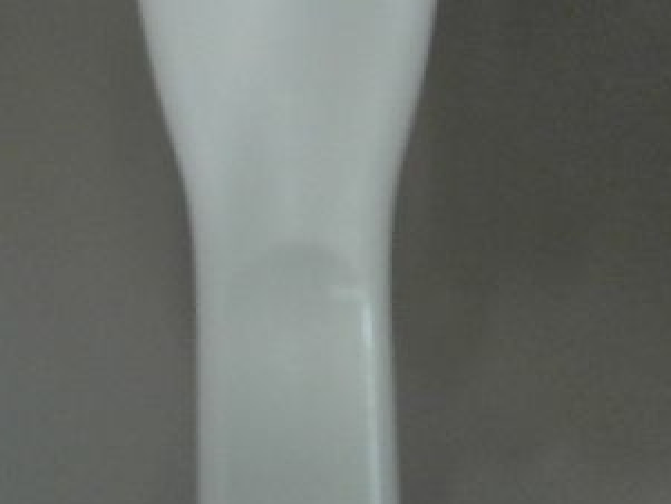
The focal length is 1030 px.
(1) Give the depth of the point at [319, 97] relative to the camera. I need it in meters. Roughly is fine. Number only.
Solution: 0.12
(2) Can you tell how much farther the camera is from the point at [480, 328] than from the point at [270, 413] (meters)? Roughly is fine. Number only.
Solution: 0.08
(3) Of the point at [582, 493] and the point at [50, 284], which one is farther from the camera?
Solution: point at [50, 284]
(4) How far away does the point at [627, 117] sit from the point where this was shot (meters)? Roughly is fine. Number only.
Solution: 0.18
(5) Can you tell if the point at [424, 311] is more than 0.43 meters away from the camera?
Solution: nope
